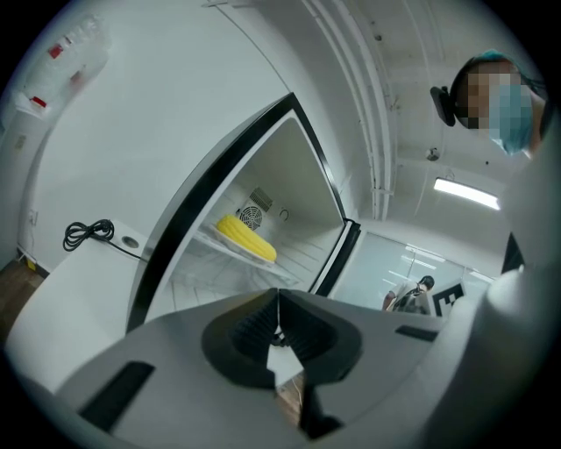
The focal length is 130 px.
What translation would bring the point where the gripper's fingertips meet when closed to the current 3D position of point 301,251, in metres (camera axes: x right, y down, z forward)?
(0.070, 0.041, 0.351)

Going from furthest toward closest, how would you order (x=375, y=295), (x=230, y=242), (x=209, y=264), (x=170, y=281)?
(x=375, y=295), (x=209, y=264), (x=170, y=281), (x=230, y=242)

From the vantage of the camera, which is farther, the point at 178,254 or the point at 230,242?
the point at 230,242

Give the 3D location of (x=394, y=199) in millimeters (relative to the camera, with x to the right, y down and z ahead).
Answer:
(2603, -572, 2418)

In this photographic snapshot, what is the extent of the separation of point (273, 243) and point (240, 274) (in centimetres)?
17.2

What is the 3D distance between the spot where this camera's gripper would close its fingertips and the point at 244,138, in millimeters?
171

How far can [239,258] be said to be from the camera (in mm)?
228

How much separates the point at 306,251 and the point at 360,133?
2078 mm

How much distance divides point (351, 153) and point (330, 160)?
60.7cm

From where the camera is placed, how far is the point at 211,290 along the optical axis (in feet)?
1.148

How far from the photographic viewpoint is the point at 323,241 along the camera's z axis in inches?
17.13

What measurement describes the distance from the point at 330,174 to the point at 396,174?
2.553 meters

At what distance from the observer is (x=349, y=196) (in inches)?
80.90

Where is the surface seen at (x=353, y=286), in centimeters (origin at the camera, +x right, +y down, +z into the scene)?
(147.6, 123.8, 231.0)

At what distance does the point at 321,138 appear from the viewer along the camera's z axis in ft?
3.800

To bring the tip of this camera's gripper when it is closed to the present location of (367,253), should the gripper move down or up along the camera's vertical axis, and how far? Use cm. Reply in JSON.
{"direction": "down", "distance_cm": 54.4}

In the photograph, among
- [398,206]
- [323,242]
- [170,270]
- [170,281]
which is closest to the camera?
[170,270]

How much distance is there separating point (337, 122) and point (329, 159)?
0.474 metres

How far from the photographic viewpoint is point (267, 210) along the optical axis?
0.464 meters

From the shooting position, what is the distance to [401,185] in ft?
6.295

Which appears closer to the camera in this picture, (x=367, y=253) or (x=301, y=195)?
(x=301, y=195)

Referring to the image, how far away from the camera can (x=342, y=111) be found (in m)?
1.220

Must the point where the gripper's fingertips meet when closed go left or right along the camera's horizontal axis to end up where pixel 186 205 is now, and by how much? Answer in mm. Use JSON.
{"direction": "left", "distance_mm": 108}

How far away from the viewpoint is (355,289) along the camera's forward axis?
226.1 centimetres

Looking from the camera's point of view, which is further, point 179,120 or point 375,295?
point 375,295

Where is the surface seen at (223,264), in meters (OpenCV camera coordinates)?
(-0.184, 0.128, 0.398)

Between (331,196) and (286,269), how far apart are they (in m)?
0.290
